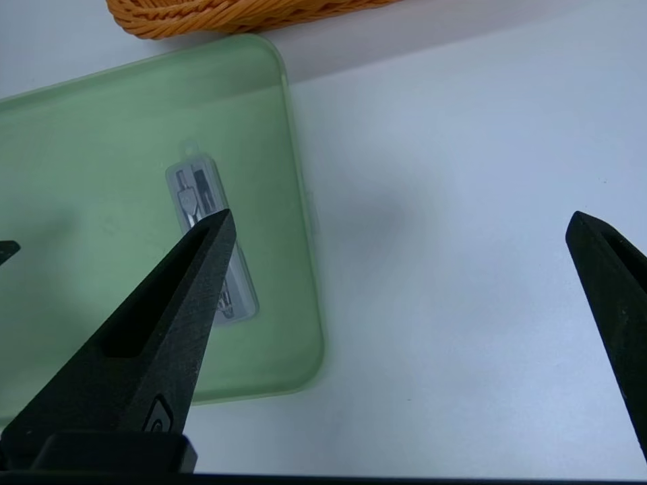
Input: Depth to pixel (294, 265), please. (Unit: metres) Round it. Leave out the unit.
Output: 0.33
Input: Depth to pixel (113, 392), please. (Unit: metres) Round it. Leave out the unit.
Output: 0.07
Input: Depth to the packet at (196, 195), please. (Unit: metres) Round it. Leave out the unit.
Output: 0.33
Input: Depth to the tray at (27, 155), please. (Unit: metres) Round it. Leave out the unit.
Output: 0.39
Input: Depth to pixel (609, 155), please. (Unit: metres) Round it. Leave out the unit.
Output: 0.28
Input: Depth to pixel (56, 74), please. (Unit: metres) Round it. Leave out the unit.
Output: 0.39
